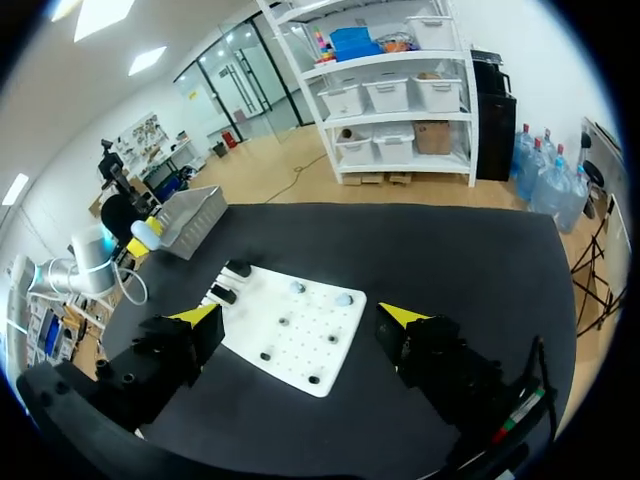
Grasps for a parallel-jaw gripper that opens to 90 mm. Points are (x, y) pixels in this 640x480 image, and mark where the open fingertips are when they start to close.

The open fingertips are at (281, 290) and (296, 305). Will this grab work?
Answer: No

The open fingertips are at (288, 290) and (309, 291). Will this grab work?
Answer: Yes

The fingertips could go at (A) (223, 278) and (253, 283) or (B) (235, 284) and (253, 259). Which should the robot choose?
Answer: B

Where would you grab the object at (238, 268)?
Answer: [[226, 273], [257, 274]]

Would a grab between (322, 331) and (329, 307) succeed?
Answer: No

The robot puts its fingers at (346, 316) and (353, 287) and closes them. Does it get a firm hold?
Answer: Yes

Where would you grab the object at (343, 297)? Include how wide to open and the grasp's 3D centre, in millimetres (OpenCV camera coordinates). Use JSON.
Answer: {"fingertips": [[343, 317], [348, 284]], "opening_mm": 53, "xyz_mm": [55, 94, 283]}

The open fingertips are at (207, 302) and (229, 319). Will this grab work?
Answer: No

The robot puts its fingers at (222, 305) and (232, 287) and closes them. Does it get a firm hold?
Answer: Yes

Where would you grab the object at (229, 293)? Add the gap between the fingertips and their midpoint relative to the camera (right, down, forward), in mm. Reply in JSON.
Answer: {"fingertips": [[221, 305], [232, 287]], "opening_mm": 42, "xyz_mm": [-149, 117, 361]}

